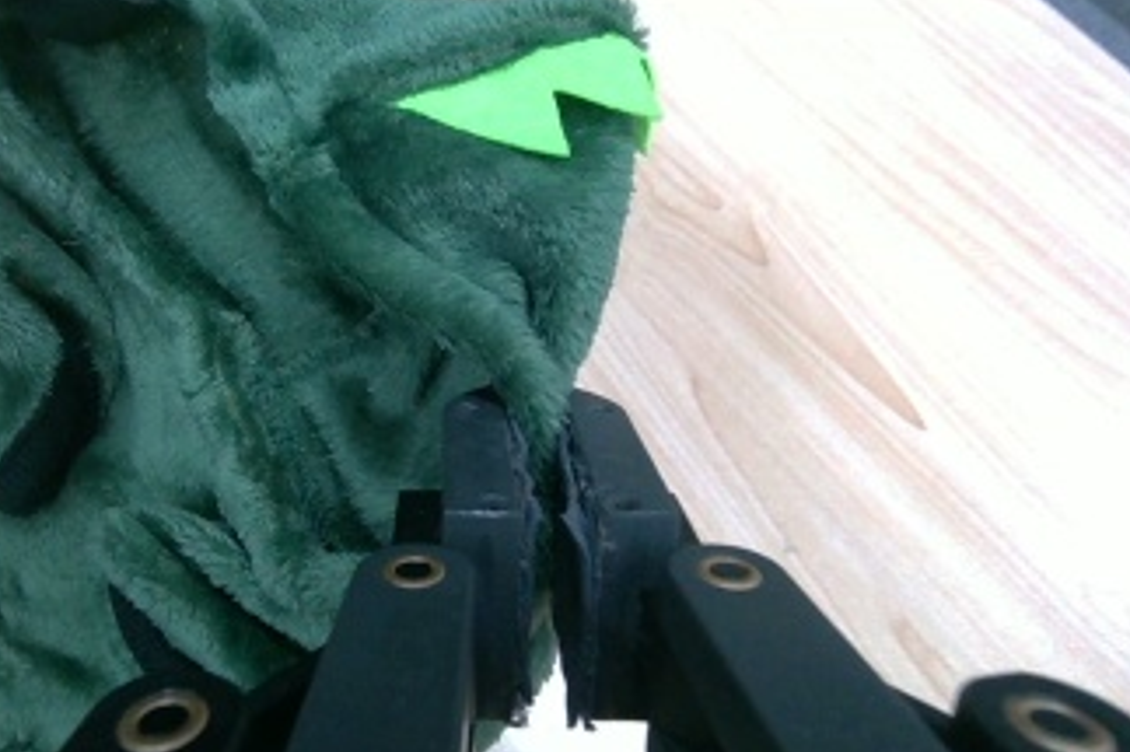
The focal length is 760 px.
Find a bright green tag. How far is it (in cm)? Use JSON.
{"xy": [498, 106], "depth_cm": 10.0}
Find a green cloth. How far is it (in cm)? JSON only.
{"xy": [257, 260], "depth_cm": 12.2}
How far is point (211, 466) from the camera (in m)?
0.121
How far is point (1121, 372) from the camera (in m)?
0.253
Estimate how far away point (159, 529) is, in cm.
12.8
